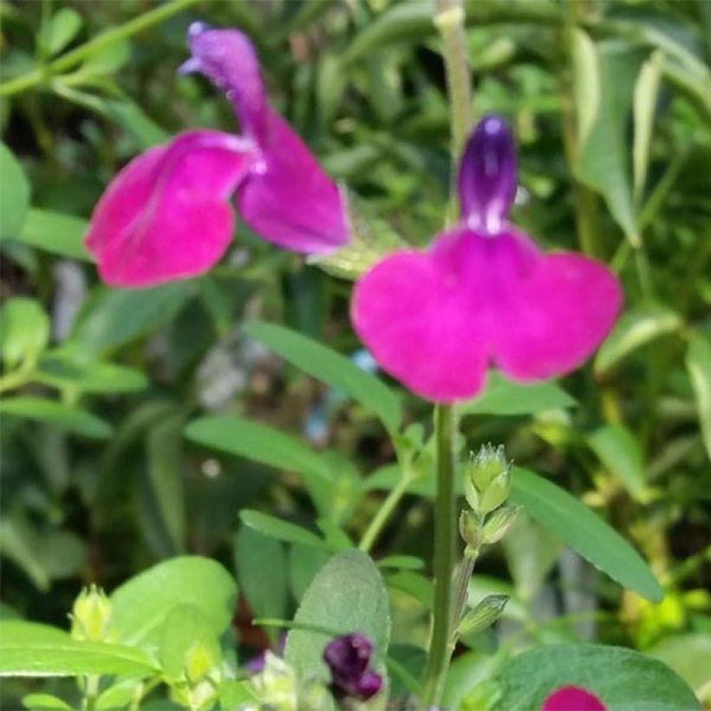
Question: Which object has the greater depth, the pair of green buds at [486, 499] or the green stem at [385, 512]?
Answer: The green stem

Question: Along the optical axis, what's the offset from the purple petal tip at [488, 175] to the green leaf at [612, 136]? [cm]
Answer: Around 11cm

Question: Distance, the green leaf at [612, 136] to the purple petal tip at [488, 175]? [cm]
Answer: Around 12cm

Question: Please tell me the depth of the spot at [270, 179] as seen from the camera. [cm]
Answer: Around 17cm

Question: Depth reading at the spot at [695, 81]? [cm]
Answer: Around 28cm

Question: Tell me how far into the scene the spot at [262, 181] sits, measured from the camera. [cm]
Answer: Around 17cm

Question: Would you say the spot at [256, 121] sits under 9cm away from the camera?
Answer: No

